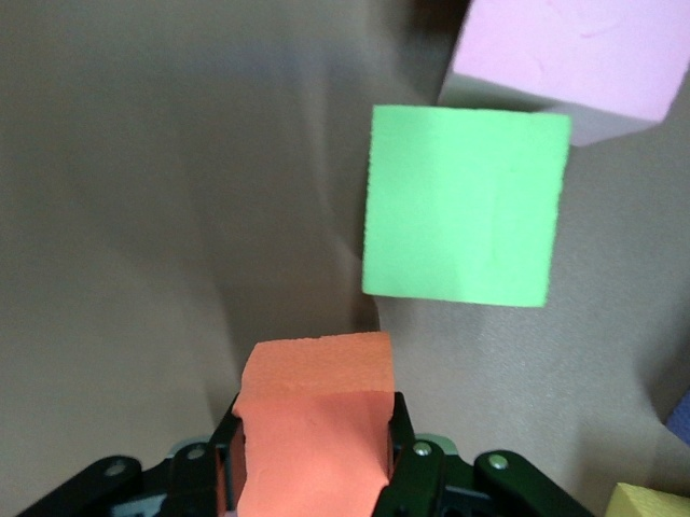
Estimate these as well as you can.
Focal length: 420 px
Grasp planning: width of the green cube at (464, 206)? About 0.059m, judging by the image.
